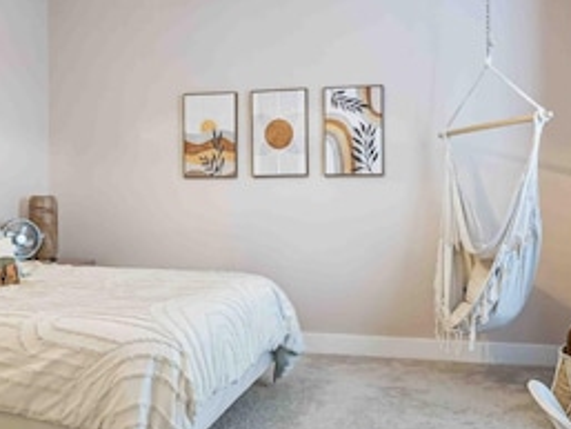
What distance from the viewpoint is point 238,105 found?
4.30 meters

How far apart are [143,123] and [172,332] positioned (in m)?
2.60

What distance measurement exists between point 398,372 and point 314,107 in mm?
1752

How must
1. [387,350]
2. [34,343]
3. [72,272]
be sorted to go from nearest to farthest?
1. [34,343]
2. [72,272]
3. [387,350]

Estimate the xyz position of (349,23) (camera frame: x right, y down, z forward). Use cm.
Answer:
(42, -126, 410)

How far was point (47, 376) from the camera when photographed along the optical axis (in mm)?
2110

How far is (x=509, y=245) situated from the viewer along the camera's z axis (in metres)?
3.17

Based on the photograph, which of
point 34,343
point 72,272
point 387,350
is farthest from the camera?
point 387,350

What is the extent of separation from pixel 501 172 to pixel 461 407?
1.51 meters

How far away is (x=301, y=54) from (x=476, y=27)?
113 centimetres

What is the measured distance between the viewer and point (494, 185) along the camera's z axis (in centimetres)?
394

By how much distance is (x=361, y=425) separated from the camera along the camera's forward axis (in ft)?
9.63

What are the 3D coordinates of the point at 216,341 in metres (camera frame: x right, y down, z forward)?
(-0.27, 0.48, 2.45)

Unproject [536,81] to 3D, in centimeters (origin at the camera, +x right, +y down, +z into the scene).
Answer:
(154, -82, 387)

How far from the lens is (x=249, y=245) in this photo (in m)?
4.35

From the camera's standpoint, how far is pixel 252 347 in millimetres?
2806

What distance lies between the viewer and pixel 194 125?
4.39 m

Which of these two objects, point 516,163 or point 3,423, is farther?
point 516,163

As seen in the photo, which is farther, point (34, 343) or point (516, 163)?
point (516, 163)

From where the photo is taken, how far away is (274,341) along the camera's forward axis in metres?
3.15

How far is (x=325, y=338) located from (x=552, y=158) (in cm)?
183

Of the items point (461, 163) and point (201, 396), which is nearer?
point (201, 396)

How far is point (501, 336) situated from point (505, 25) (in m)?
1.93
